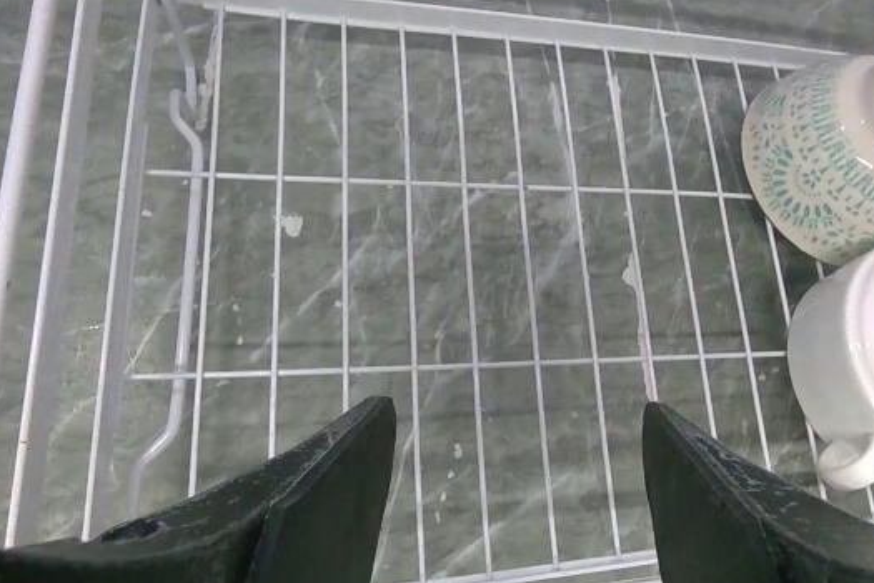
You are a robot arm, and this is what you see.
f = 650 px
**After a pan to centre the patterned bowl at 853,140 that stops halfway, on which side of centre does the patterned bowl at 853,140 remain, right or left? Answer in JSON.**
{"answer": "right"}

**Is the small handle at 846,468's pixel x-coordinate greater than half the image width? Answer in JSON.**
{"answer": "yes"}

**With 12 o'clock as straight ahead, which is closer to the direction of the patterned bowl at 853,140 for a viewer in front of the camera looking back at it: 9 o'clock or 3 o'clock? Answer in JSON.**
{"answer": "9 o'clock"}

